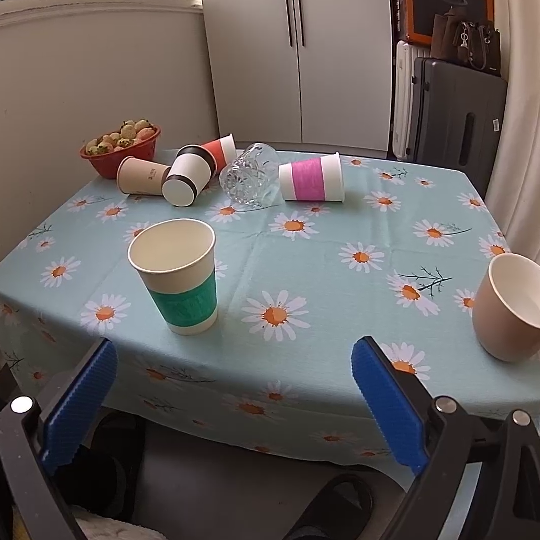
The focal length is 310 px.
If a printed copy of the photo were rotated by 180 degrees twice, where would the black-banded cup at (x=188, y=175) be, left or right?
Left
Using a camera frame where z increases straight out from the lens, is the z value of the green-banded paper cup at (x=181, y=276) smaller than that of the pink-banded cup at (x=312, y=183)?
Yes
If a second camera were placed far out along the first camera's view direction, facing back at it, which object would it see as closer, the green-banded paper cup at (x=181, y=276) or the brown cup at (x=140, y=175)?
The brown cup
Which side of the black-banded cup at (x=188, y=175) would you tap to send it toward the middle of the picture, left or right?
Left
In Hebrew reading order, which of the brown cup at (x=140, y=175) or the pink-banded cup at (x=312, y=183) would be read last?
The brown cup
Suppose the image is cut down the middle and the two halves trade places. Would the green-banded paper cup at (x=181, y=276) then sit in the right-hand half?
Yes
